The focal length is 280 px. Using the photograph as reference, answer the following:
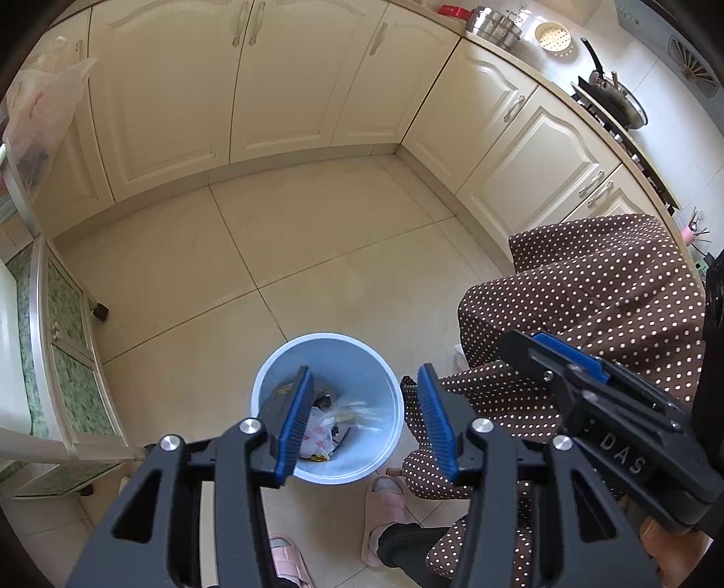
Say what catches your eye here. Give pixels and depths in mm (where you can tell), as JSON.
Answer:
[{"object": "light blue bin", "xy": [388, 398], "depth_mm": 466}, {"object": "brown polka-dot garment", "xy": [588, 308], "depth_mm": 245}, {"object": "low green-patterned cabinet", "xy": [59, 343]}]

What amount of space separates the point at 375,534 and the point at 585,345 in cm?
58.5

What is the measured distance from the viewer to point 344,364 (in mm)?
517

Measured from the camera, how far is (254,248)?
78.6 centimetres

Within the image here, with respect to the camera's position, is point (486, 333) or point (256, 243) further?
point (256, 243)

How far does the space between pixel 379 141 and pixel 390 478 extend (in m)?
1.332

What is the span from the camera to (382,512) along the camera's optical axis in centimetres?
50.8

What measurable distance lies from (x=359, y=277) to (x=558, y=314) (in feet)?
2.128

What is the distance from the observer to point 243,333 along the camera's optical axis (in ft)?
2.178

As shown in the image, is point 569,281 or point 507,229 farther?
point 507,229

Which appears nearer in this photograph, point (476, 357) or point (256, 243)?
point (476, 357)

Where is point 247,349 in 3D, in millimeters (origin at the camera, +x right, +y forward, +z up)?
(-294, 649, -117)

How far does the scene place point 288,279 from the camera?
0.780m

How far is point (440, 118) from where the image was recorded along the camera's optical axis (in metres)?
1.020

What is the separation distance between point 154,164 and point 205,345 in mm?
582

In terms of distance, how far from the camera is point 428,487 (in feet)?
1.048

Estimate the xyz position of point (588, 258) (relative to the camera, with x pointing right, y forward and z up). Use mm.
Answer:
(268, 253, 54)

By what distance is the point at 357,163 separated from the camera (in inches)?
45.97
